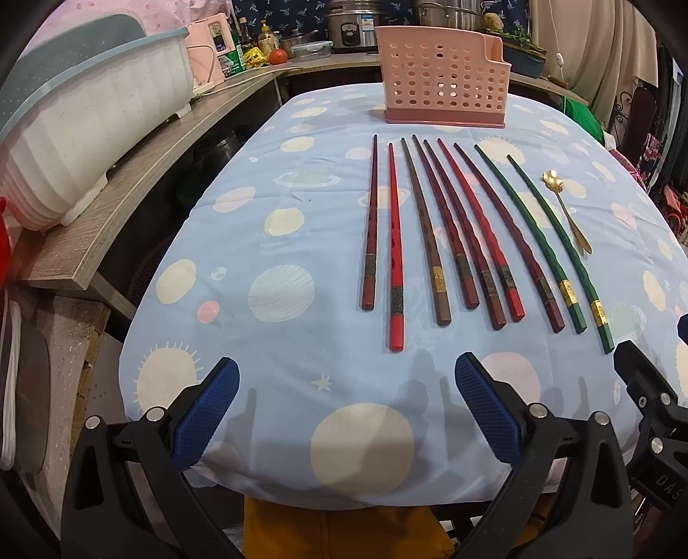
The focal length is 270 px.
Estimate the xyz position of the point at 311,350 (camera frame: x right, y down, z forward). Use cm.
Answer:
(-2.0, 4.2, 15.0)

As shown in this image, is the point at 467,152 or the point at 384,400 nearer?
the point at 384,400

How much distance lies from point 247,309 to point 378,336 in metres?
0.091

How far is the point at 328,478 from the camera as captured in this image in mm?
106

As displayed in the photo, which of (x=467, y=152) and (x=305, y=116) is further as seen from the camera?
(x=305, y=116)

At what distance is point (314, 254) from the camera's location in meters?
0.193

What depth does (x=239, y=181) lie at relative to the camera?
0.911ft

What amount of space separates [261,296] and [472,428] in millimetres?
157

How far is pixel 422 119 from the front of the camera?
31.0 centimetres

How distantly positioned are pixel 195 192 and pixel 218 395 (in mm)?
649

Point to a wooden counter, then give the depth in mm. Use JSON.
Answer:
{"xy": [128, 181], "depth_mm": 207}

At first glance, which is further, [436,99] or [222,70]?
[222,70]

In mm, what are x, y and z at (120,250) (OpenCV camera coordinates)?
(-521, -67, 449)

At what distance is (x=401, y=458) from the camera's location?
10.8cm

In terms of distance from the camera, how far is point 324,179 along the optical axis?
0.822 ft

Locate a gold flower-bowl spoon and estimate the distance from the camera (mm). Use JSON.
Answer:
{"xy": [567, 210], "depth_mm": 189}

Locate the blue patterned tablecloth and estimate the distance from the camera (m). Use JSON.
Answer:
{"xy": [276, 241], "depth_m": 0.207}

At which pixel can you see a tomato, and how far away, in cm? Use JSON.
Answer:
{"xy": [279, 56], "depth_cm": 72.8}

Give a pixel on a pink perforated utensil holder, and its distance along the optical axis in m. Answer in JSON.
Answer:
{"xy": [442, 82], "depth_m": 0.259}

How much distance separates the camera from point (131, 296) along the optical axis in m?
0.457

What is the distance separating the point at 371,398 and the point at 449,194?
0.180m

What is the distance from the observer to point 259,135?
36.0 centimetres
